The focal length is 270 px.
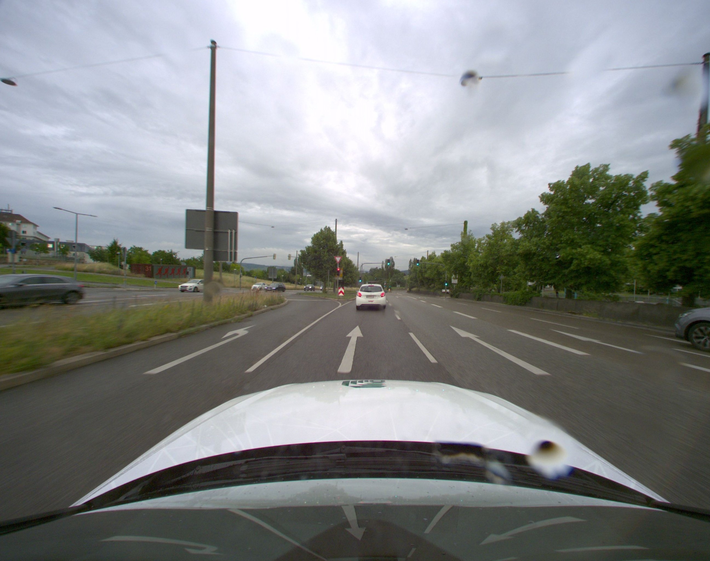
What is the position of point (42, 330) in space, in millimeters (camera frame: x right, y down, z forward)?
(-7077, 1140, 5912)

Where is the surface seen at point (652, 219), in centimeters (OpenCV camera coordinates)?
(1080, -218, 980)

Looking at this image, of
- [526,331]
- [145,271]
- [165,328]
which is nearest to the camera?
[165,328]

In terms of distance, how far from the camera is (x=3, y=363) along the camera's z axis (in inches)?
166

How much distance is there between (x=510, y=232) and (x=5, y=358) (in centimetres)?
3330

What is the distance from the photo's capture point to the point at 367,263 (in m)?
46.2

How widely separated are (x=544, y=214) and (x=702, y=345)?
13441 mm

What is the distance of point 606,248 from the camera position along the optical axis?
62.2 feet

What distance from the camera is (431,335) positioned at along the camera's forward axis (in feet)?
25.0

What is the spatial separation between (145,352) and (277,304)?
410 inches

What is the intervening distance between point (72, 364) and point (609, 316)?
19.1 meters

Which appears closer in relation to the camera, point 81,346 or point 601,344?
point 81,346

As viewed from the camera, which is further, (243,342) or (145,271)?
(145,271)

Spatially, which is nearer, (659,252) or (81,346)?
(81,346)

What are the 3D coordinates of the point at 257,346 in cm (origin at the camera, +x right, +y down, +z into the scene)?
(-246, 159, 637)

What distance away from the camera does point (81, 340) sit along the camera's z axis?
5.47 meters

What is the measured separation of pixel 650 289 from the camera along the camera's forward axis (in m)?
11.7

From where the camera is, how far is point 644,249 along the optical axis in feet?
37.0

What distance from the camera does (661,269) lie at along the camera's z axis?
35.2ft

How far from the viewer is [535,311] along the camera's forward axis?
58.3 feet

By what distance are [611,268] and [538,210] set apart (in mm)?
6096

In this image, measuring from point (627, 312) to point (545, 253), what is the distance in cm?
654

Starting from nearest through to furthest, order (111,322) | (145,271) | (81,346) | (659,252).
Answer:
(81,346), (111,322), (659,252), (145,271)
